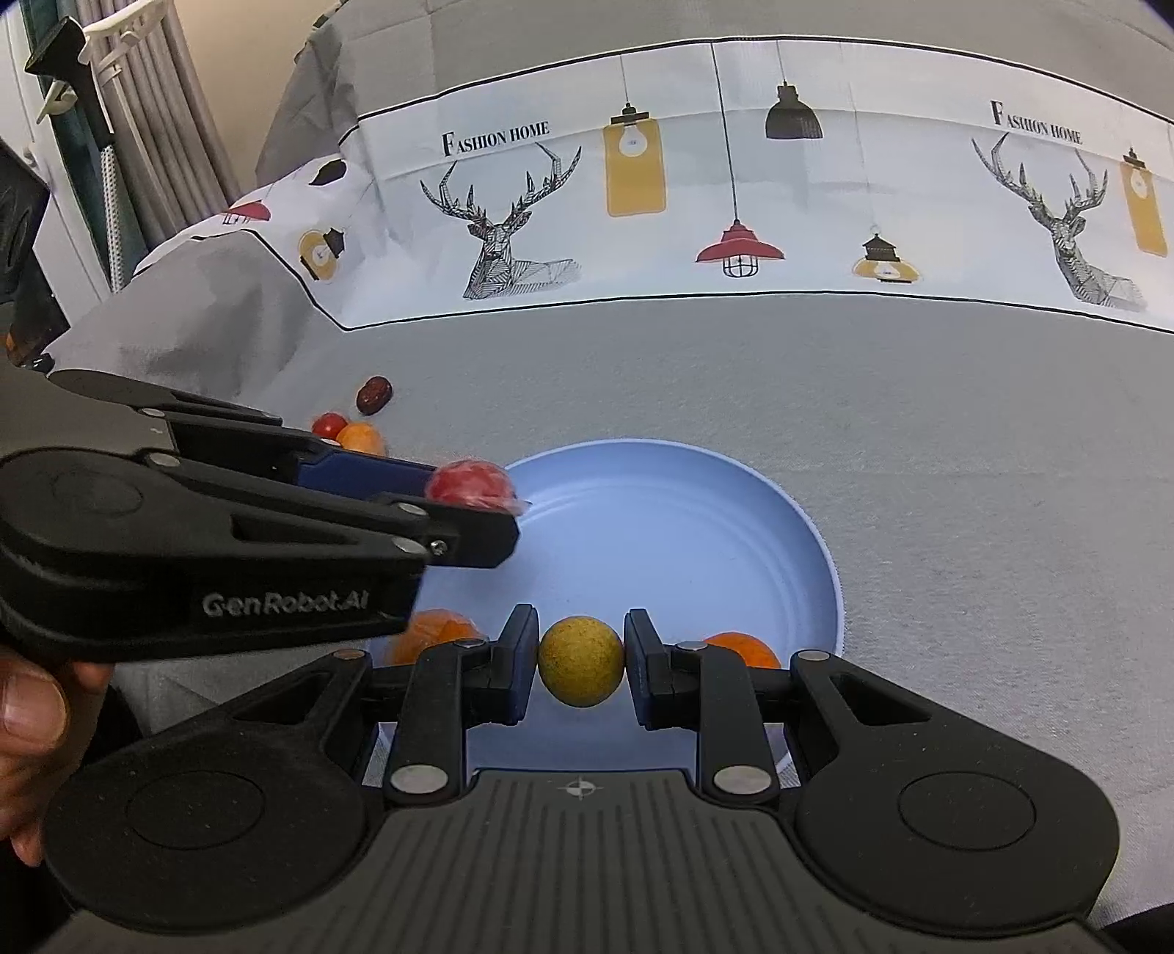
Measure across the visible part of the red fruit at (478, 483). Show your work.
Physical span ~ 2.9 cm
Edges: (430, 478), (513, 488)
Span in the image = sqrt((513 - 430)**2 + (488 - 478)**2) = 84 px
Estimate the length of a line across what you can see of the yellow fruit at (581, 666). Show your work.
Physical span ~ 2.4 cm
Edges: (581, 616), (581, 707)
Span in the image = 707 - 616 = 91 px
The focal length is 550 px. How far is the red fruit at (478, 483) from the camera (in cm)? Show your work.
Distance = focal length * physical span / span in the image = 550 * 2.9 / 84 = 19.0 cm
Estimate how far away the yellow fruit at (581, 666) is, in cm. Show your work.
Distance = focal length * physical span / span in the image = 550 * 2.4 / 91 = 14.5 cm
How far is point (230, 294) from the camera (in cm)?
42.2
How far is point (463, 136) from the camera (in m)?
0.531
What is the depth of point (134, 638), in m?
0.061
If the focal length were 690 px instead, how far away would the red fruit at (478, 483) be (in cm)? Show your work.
Distance = focal length * physical span / span in the image = 690 * 2.9 / 84 = 23.8 cm
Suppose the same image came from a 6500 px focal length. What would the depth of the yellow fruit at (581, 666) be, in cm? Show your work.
Distance = focal length * physical span / span in the image = 6500 * 2.4 / 91 = 171.4 cm
